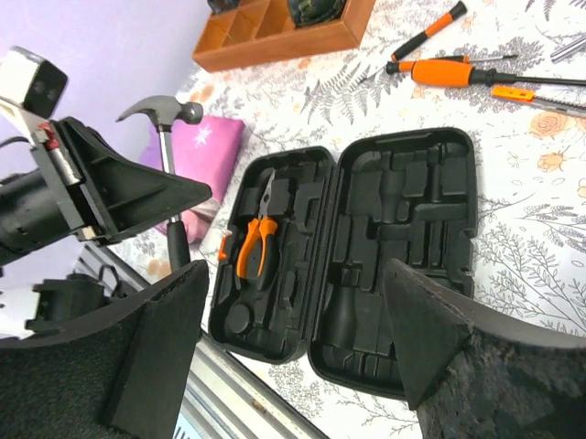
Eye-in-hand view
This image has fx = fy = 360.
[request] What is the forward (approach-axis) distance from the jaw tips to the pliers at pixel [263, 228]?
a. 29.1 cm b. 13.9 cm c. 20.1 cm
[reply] c. 20.1 cm
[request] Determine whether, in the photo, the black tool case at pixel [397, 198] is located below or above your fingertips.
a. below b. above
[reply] b. above
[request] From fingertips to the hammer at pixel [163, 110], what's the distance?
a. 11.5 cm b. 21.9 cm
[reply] b. 21.9 cm
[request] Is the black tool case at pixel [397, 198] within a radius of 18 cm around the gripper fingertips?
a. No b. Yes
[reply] a. No
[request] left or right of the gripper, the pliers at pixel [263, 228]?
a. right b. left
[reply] b. left
